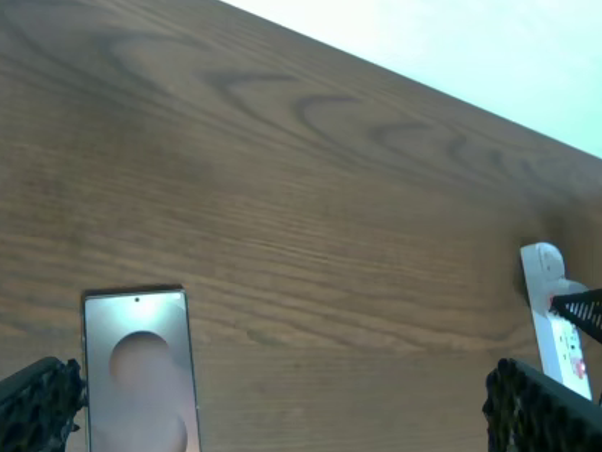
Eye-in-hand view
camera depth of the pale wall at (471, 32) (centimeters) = 55.5
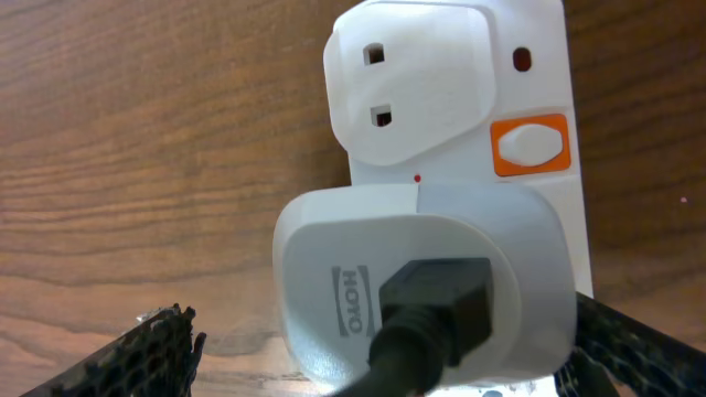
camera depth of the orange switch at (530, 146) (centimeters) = 9.7
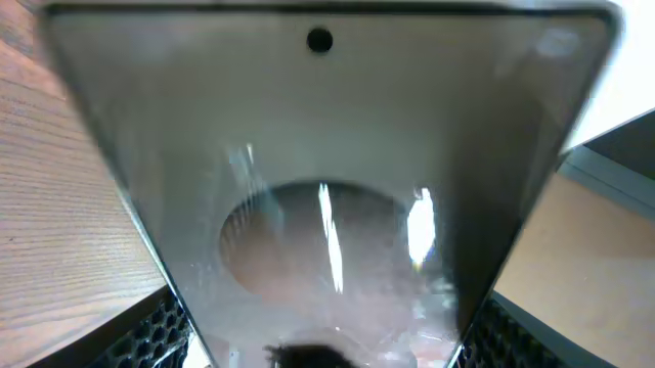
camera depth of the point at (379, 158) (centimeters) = 6.5
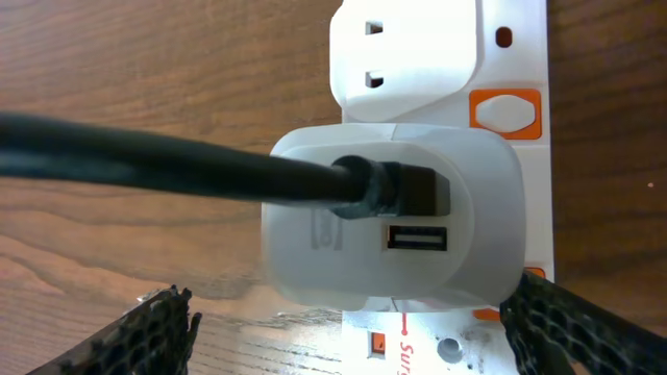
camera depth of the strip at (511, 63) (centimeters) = 10.2
